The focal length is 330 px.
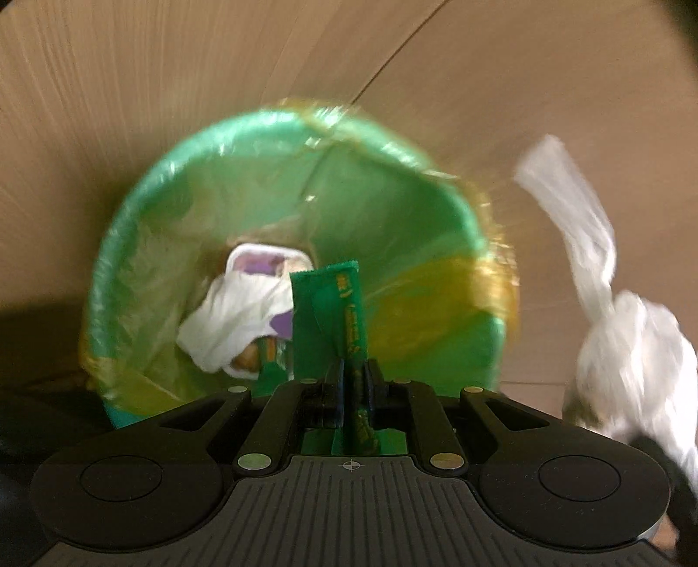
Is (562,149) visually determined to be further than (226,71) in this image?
Yes

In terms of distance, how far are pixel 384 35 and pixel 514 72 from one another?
0.08 m

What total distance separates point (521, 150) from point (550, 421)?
0.17 metres

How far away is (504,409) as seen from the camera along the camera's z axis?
0.08 m

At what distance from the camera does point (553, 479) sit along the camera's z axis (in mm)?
48

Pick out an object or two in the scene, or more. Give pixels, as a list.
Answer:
- white tray [266,262]
- round bin [131,244]
- white crumpled sheet [231,323]
- green wrapper [328,323]

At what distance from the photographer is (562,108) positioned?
0.14 m

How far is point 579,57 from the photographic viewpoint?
109mm

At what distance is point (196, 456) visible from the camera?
0.188 ft

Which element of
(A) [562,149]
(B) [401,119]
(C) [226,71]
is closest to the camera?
(C) [226,71]

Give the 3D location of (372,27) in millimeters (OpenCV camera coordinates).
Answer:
(14, -159, 153)

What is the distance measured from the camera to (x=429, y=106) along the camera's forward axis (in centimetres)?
19.2

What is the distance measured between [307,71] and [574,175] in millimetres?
182

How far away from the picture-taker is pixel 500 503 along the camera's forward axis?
4.6 centimetres

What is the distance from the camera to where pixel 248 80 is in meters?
0.15

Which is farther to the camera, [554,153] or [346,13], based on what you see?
[554,153]

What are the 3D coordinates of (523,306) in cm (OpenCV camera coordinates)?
(16.1, 1.8, 27.3)

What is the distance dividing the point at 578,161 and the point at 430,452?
193 millimetres
